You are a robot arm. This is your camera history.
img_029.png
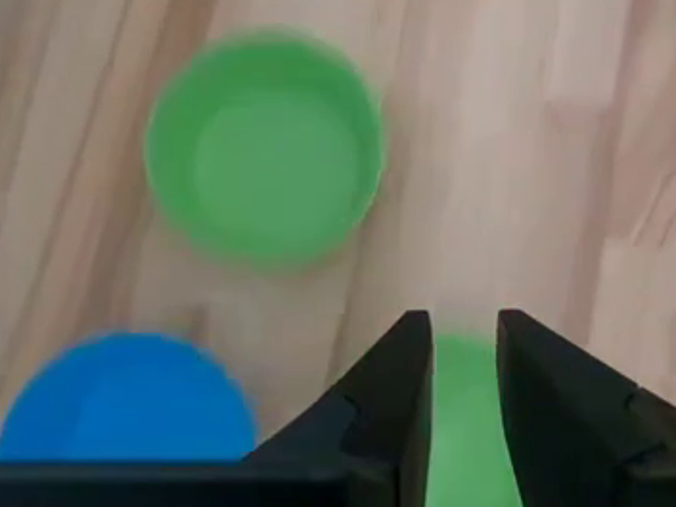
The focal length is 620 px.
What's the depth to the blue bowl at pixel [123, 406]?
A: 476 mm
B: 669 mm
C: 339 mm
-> C
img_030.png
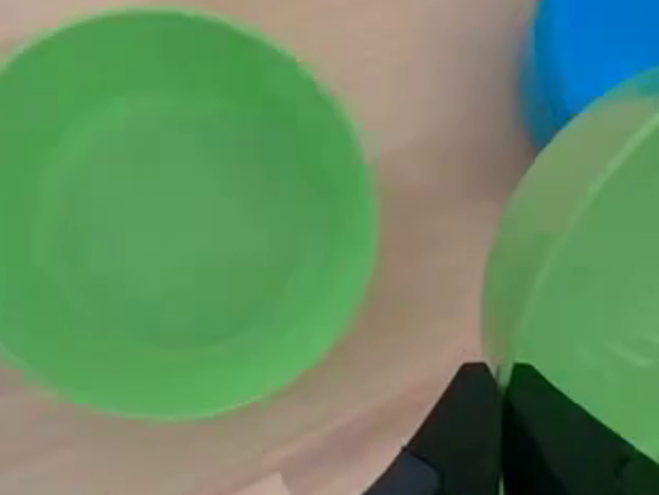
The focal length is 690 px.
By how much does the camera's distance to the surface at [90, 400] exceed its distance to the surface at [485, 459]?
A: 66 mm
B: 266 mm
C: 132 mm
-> C
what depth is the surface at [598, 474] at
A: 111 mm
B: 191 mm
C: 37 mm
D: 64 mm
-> D
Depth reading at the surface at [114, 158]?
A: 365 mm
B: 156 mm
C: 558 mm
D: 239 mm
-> D
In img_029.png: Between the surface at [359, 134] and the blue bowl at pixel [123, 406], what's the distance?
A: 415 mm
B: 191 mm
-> B
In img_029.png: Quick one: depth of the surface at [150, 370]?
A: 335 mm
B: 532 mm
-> A
